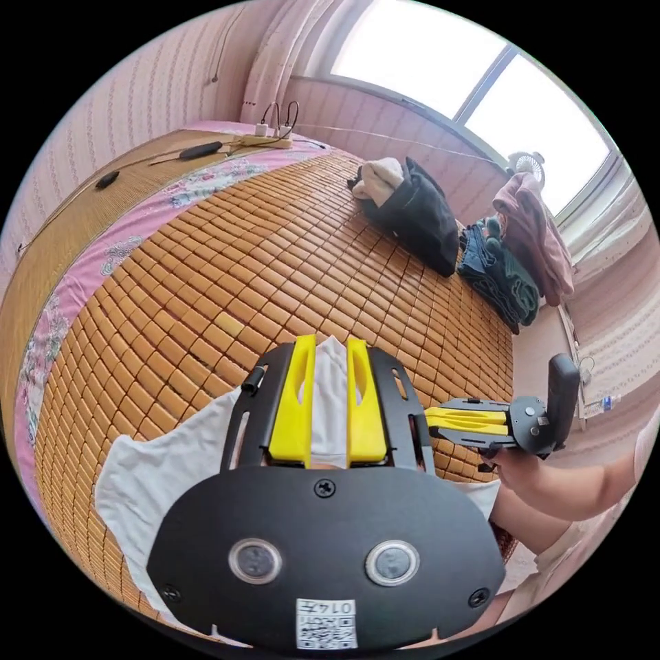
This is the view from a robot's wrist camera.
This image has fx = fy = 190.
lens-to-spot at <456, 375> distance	28.3 cm.
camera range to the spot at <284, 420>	7.0 cm.
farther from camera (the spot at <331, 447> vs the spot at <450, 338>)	The spot at <450, 338>.
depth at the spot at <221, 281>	22.4 cm.
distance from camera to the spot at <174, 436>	13.6 cm.
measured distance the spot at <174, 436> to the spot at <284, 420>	16.6 cm.
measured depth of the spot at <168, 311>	18.7 cm.
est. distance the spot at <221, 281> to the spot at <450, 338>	37.8 cm.
